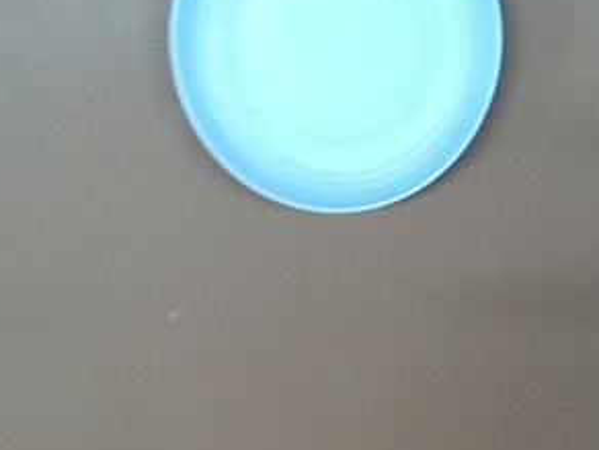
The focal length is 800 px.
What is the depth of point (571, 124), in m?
0.509
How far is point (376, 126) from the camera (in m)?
0.507
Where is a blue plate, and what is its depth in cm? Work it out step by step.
Pixel: (335, 13)
Edge pixels: (169, 38), (501, 38)
Span in the image = 501 - 169 = 332 px
Actual span: about 19.9 cm
Distance from the camera = focal length * actual span / span in the image = 800 * 19.9 / 332 = 48.0 cm
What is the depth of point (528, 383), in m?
0.573
